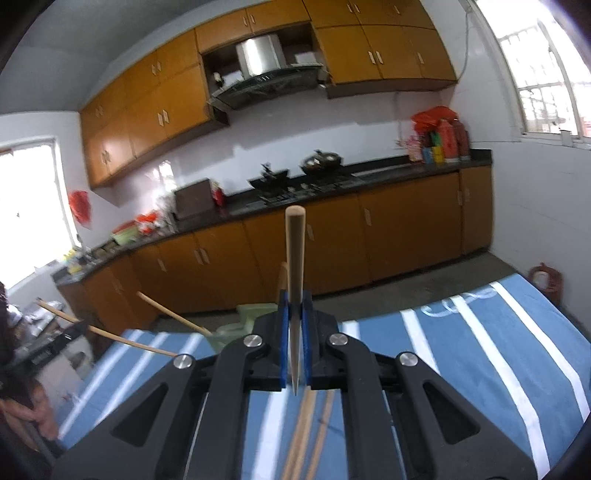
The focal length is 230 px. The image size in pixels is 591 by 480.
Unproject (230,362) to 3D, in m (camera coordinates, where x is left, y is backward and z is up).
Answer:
(0.020, -0.063, -0.039)

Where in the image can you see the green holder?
(251, 313)

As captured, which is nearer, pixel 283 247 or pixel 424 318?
pixel 424 318

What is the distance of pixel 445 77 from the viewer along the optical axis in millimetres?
1148

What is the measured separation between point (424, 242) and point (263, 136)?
1.513 metres

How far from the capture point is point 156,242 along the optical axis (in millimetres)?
1515

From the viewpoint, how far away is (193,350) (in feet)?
1.537

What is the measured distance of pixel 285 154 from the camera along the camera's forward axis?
180.7cm

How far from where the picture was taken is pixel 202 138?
5.858 feet

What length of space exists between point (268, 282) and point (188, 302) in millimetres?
730

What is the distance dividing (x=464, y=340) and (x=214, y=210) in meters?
1.907

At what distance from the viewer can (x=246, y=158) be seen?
1.833 meters

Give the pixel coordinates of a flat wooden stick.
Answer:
(294, 254)

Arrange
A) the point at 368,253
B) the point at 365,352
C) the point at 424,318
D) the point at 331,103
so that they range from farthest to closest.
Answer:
the point at 331,103 → the point at 368,253 → the point at 424,318 → the point at 365,352

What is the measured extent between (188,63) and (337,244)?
180.8 centimetres

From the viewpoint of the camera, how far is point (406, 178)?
1.280 metres

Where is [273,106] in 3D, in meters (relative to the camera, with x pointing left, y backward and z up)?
(0.175, -1.675, 1.139)

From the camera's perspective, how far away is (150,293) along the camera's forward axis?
1.687 m

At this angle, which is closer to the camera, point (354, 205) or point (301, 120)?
point (354, 205)
